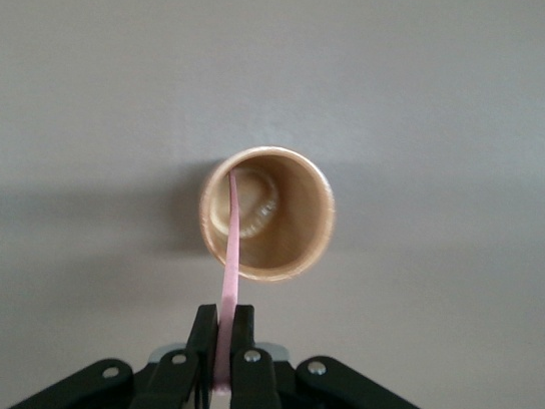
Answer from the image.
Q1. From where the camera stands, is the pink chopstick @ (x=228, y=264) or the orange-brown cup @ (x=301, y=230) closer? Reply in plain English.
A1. Between the pink chopstick @ (x=228, y=264) and the orange-brown cup @ (x=301, y=230), the one more in the foreground is the pink chopstick.

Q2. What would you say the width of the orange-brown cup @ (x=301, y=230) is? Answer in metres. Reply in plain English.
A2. The real-world width of the orange-brown cup @ (x=301, y=230) is close to 0.08 metres.

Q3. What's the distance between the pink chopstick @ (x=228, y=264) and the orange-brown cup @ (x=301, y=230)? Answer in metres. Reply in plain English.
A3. From the pink chopstick @ (x=228, y=264) to the orange-brown cup @ (x=301, y=230) it is 0.08 metres.

